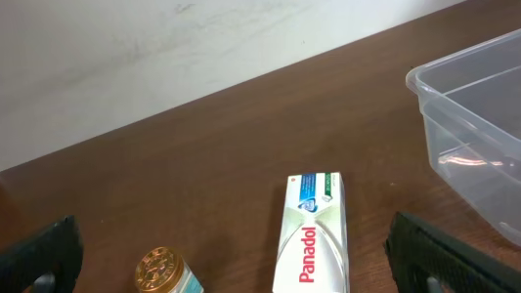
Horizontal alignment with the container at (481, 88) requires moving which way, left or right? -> Right
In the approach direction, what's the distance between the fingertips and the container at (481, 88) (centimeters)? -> Around 19.3 centimeters
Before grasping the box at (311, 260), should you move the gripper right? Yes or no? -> Yes
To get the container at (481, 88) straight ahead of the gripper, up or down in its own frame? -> Down
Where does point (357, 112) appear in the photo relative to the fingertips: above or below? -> Above
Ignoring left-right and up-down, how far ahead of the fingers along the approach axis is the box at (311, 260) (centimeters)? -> Around 9.4 centimeters
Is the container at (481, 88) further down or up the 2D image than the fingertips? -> Up
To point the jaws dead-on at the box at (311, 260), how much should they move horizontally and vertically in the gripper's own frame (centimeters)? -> Right: 5.6 centimeters / down: 12.6 centimeters
